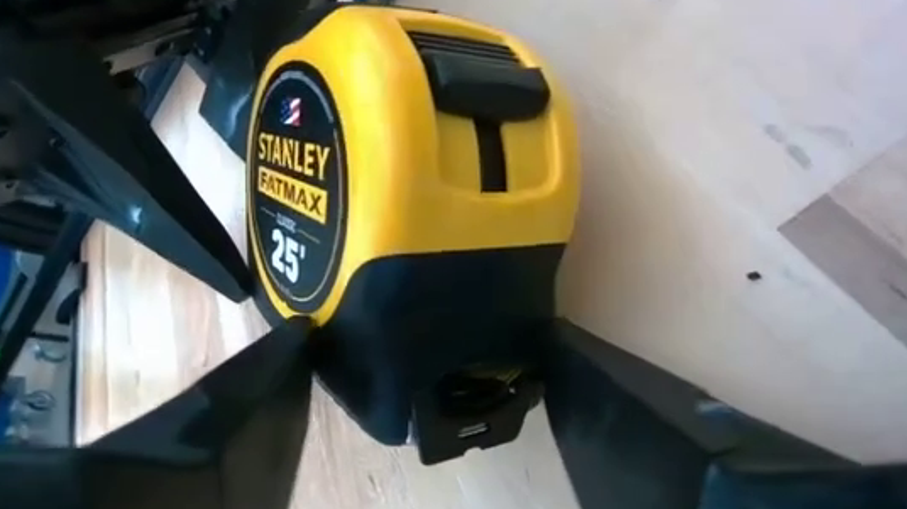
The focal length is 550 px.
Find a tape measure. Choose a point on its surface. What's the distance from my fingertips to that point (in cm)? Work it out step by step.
Where the fingertips would meet: at (428, 334), depth: about 10.9 cm
Tape measure: at (413, 188), depth: about 8.2 cm
Forward = object depth - fingertip depth = 8.2 - 10.9 = -2.7 cm
Right of the fingertips: about -0.5 cm
Down from the fingertips: about -2.6 cm
Straight-line distance = sqrt(forward^2 + right^2 + down^2) = sqrt((-2.7)^2 + (-0.5)^2 + (-2.6)^2) = 3.8 cm
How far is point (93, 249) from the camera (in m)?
0.494
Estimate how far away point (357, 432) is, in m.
0.172
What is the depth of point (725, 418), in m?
0.066
